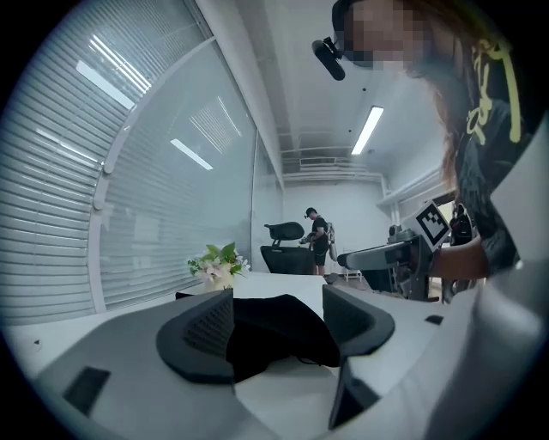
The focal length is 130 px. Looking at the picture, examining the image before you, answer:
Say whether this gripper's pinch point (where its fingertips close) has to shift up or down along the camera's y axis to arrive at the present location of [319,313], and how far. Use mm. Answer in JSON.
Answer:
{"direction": "down", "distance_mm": 221}

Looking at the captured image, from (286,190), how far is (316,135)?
1668 millimetres

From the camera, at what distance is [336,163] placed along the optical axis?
3.117 m

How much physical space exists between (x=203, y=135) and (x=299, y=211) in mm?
3120

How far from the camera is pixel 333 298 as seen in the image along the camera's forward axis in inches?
2.89

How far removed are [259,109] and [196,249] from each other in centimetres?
193.9

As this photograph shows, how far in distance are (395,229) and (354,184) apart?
3.886 metres

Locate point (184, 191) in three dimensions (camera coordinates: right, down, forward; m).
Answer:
(-0.408, -0.138, 0.503)

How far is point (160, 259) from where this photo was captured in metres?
0.377

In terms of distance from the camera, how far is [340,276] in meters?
3.012

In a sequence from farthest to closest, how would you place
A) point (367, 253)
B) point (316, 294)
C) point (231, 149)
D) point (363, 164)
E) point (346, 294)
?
point (363, 164), point (231, 149), point (316, 294), point (367, 253), point (346, 294)

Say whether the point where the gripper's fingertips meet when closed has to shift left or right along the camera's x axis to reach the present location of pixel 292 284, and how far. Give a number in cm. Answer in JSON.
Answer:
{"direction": "right", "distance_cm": 8.0}

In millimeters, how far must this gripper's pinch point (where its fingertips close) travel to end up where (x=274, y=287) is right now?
535

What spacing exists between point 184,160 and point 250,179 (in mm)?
829

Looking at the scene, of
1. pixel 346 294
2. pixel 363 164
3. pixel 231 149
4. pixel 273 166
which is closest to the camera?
pixel 346 294

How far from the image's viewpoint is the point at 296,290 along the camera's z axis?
54.0 centimetres

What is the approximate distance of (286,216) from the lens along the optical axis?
139.79 inches

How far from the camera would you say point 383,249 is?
0.516 feet

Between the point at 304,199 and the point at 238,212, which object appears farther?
the point at 304,199

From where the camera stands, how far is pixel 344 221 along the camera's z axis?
323.6 cm

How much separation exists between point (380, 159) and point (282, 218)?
317.8cm

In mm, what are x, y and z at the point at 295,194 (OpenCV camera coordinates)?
(569, -776, 3614)

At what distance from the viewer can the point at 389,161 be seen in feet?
8.833

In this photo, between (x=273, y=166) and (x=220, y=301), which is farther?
(x=273, y=166)

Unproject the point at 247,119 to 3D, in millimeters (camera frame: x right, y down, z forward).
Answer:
(-301, -1091, 1153)

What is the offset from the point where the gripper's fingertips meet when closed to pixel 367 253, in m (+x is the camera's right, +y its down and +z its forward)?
(0.129, -0.007, 0.055)

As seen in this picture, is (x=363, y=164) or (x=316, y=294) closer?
(x=316, y=294)
